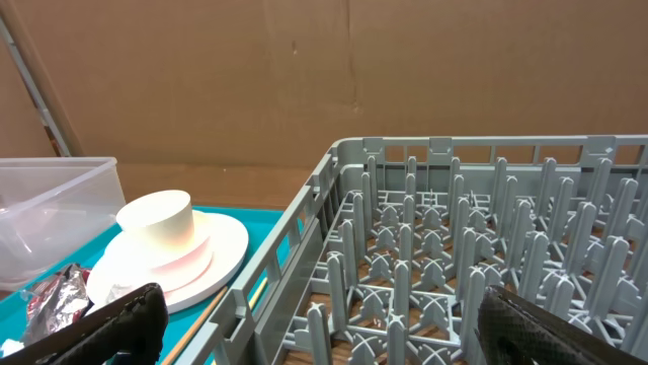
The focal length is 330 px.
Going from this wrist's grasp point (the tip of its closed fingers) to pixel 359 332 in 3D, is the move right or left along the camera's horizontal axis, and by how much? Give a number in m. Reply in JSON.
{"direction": "right", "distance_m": 0.033}

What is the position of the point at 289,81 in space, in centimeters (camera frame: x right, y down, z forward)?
(-5.8, -18.2, 60.2)

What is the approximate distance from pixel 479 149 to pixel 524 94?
0.335ft

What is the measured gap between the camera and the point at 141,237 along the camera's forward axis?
1.112ft

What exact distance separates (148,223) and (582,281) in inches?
16.70

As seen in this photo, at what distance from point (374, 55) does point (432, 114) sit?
13.8 centimetres

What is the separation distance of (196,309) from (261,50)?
1.471 feet

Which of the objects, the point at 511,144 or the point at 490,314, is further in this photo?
the point at 511,144

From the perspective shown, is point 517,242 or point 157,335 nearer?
point 157,335

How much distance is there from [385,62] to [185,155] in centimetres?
49.8

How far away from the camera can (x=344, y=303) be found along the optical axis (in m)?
0.279

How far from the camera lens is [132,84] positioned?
0.728 m

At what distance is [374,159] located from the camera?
0.469 meters

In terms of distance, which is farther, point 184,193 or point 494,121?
point 494,121

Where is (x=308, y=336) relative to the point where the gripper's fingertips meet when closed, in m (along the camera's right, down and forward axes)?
(-0.011, 0.097, 0.184)

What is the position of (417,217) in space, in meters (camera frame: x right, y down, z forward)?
(0.131, 0.049, 0.445)

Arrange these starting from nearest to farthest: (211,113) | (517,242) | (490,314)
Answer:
(490,314), (517,242), (211,113)

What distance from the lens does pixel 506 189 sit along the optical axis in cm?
35.7

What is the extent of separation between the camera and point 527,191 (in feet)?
1.352

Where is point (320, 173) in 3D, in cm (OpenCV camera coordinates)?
(-0.1, -0.9, 39.0)

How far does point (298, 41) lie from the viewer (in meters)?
0.565

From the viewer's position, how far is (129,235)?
13.53 inches

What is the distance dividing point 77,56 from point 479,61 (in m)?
0.847

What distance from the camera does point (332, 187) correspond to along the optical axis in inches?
17.48

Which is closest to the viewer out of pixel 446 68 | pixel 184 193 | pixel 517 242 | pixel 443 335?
pixel 443 335

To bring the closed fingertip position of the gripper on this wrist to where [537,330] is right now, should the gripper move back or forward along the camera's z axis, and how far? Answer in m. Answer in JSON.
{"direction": "back", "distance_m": 0.024}

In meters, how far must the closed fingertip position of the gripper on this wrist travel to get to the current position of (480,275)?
0.172
